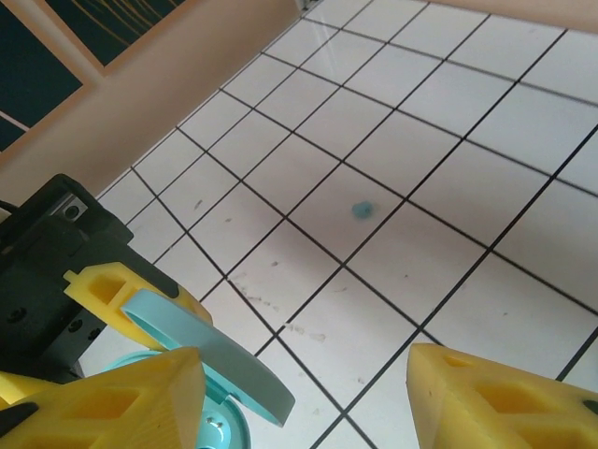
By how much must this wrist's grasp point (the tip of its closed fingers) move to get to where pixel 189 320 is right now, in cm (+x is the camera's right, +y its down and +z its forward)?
(-3.2, -0.9, 0.9)

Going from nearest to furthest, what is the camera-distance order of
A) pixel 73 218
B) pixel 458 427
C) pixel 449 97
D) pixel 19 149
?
pixel 458 427 < pixel 73 218 < pixel 449 97 < pixel 19 149

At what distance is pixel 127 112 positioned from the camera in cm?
63.3

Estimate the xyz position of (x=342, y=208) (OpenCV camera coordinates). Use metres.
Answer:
(0.050, -0.023, 0.425)

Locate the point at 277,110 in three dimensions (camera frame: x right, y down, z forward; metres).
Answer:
(-0.031, -0.176, 0.553)

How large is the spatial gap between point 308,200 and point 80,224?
31.0 centimetres

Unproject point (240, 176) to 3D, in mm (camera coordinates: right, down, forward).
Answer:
(-80, -72, 510)

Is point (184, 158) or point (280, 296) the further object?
point (184, 158)

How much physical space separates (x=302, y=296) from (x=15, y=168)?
19.98 inches

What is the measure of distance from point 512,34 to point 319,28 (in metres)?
0.30

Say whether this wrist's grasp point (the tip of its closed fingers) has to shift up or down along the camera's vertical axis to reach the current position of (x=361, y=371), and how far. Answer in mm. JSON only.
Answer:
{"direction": "down", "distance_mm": 94}

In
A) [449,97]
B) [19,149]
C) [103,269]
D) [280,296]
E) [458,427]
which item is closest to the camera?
[458,427]

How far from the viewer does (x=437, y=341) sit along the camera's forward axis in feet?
1.05

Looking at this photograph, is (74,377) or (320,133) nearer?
(74,377)

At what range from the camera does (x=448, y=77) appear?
1.545 feet

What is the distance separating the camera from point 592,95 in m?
0.39

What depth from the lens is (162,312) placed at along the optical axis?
0.10 m

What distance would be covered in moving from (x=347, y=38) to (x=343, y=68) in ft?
0.24

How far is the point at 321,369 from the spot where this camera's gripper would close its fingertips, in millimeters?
268

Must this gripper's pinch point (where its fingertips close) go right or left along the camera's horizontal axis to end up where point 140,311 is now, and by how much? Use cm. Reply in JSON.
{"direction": "left", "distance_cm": 4.7}

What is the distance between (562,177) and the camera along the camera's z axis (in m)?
0.35

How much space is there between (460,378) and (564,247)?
12.80 inches

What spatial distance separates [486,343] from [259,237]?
0.858 feet

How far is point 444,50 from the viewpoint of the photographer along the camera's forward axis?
0.50 meters

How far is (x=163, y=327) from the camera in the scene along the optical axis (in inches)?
3.99

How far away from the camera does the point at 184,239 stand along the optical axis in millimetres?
486

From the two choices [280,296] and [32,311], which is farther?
[280,296]
